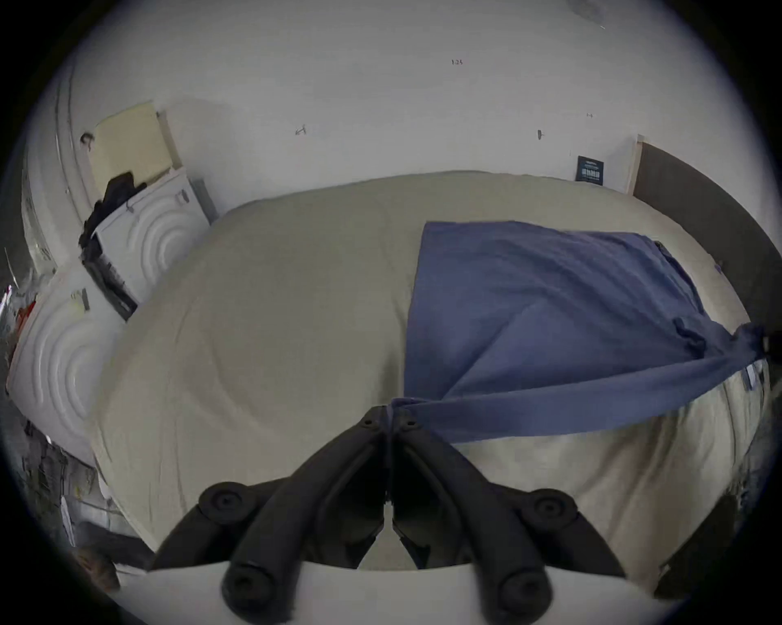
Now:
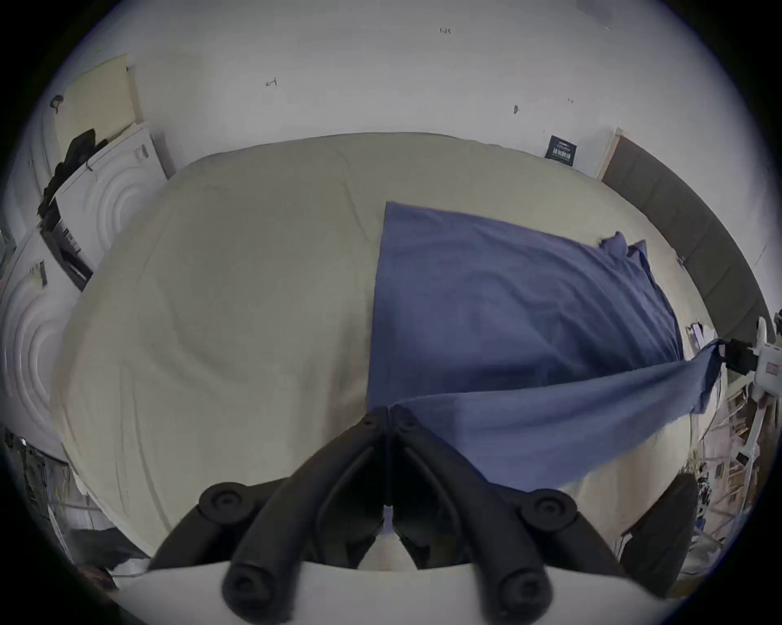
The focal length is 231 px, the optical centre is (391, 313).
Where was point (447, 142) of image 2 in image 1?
[479, 177]
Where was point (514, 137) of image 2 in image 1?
[542, 163]
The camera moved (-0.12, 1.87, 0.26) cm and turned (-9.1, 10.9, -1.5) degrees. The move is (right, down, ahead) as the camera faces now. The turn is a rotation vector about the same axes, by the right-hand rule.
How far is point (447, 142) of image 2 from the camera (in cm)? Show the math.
In image 1: (479, 177)
Lens distortion: too large to triangulate
Depth by eye ≈ 63.5 cm
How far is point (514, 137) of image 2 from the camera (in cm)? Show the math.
In image 1: (542, 163)
Lens distortion: too large to triangulate
Depth by eye ≈ 71.6 cm
